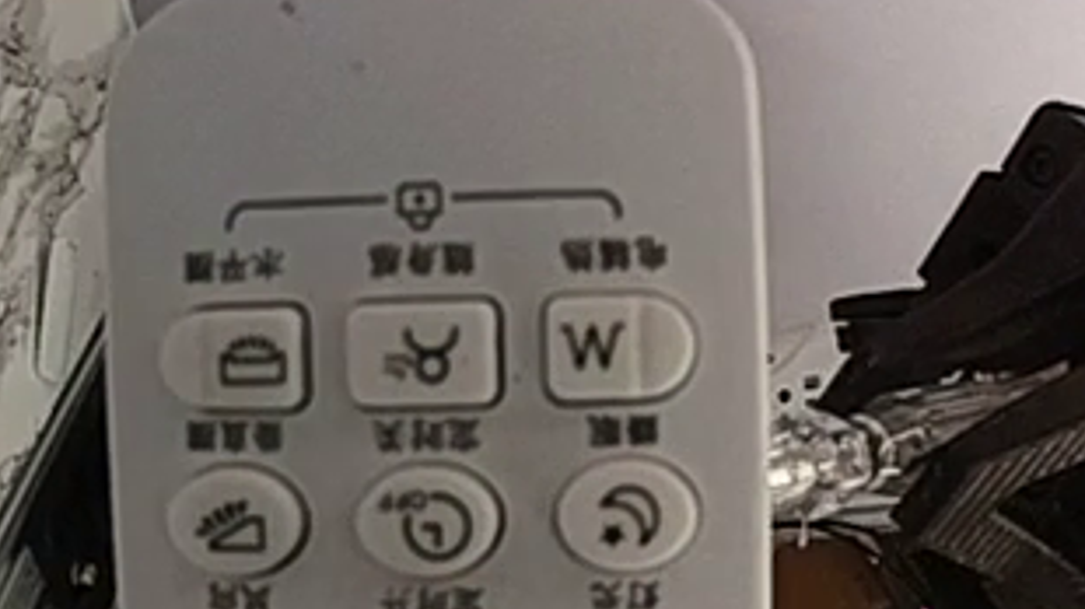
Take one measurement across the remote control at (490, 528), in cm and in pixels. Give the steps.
Real size ≈ 4.4 cm
Edge pixels: (122, 534), (766, 525)
Apparent size = √((766 - 122)² + (534 - 525)²) = 644 px
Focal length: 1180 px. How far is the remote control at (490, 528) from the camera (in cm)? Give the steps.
Depth = focal length · real size / apparent size = 1180 · 4.4 / 644 = 8.1 cm
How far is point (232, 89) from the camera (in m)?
0.08
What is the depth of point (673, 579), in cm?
7.5
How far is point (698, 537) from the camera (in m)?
0.07
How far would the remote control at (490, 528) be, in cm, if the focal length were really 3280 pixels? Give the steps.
Depth = focal length · real size / apparent size = 3280 · 4.4 / 644 = 22.4 cm
